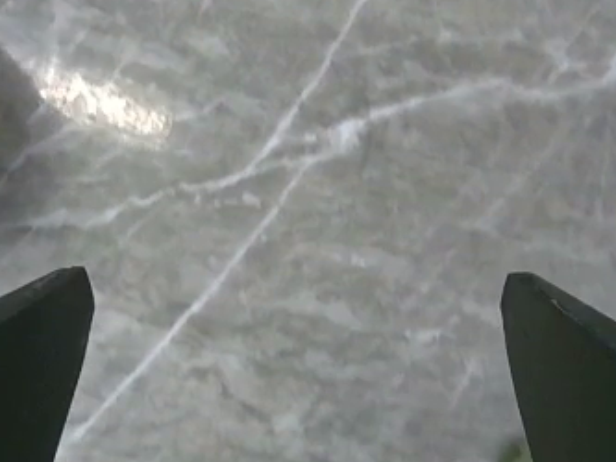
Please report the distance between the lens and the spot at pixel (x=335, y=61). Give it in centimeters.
34.4
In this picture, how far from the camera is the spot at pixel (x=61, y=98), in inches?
13.3
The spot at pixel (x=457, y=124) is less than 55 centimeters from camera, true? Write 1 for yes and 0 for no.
1
